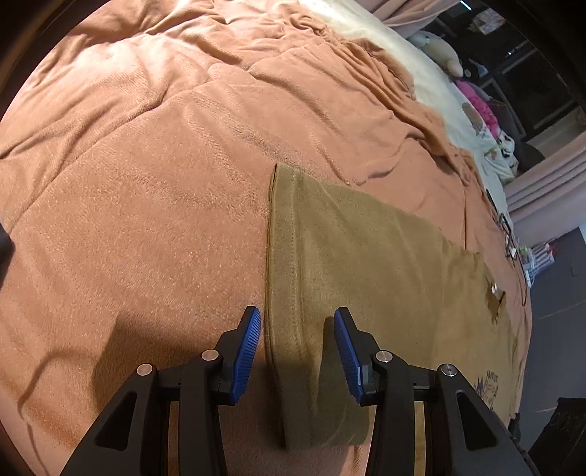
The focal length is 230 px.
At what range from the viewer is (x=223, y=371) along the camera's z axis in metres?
0.071

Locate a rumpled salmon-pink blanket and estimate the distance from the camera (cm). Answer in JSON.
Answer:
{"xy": [146, 182], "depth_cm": 10.5}

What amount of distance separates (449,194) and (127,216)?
0.391 metres

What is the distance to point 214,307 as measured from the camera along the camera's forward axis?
0.340ft

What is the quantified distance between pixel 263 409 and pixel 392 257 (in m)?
0.146

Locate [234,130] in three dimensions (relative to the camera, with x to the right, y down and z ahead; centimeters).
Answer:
(-4.5, -9.3, 14.9)

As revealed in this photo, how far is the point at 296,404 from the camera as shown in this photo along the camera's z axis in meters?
0.104

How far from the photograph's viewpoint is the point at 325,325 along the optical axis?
0.128 m

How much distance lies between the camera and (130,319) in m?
0.081

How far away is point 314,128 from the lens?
193 mm

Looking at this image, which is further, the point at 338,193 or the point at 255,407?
the point at 338,193

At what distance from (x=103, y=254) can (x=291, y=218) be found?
112 mm

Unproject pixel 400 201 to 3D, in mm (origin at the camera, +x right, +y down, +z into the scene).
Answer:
(114, -56, 219)

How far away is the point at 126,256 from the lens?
0.089 m

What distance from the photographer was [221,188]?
128 mm

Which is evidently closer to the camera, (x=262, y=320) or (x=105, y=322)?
(x=105, y=322)

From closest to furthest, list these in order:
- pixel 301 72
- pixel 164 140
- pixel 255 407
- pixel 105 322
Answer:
pixel 105 322, pixel 255 407, pixel 164 140, pixel 301 72

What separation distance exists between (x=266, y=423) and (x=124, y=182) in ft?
0.511
